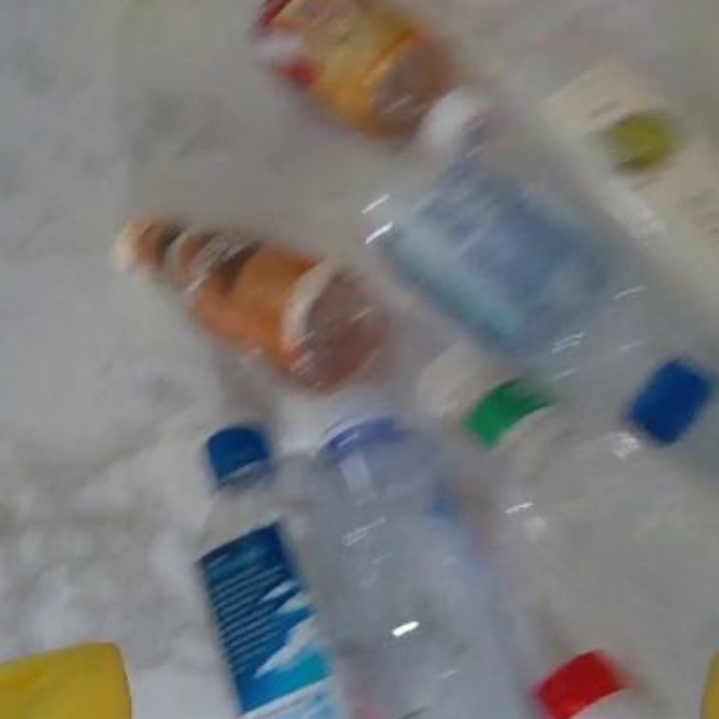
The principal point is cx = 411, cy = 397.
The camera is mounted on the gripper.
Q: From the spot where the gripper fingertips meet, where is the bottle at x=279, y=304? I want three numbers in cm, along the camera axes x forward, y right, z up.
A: (21.3, -5.4, 7.4)
